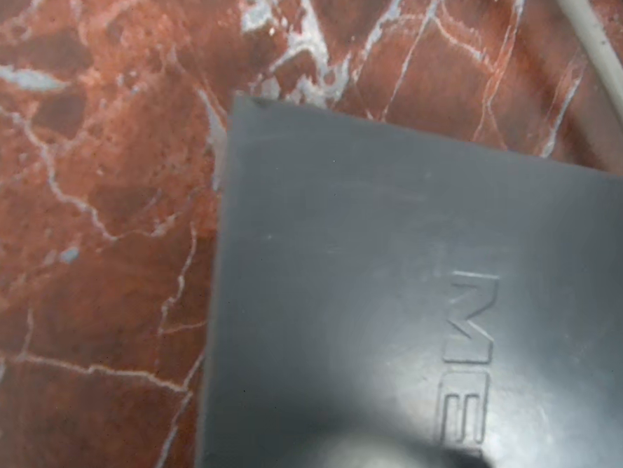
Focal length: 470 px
- Measure how far the point at [170, 29] and the point at [612, 156] are from each other. Report lengths in centimeters.
= 12.3
- What's the z-distance of the point at [288, 2] from the camera in centimeters?
= 10.8
- Where along the depth axis is the point at [388, 97], counting from the camera in centimeters?
= 11.4
- In terms of depth, which comes first from the camera: the point at [612, 156] or the point at [2, 151]?
= point at [2, 151]
- Is the point at [97, 226] more distant from the camera than 22cm? (Y/N)
= N
- I'd like the distance from the camera to the point at [170, 29]. Report lengths in centimeters.
= 10.2
- camera to the point at [291, 386] distance pls
Report lengths in centimeters.
= 8.4
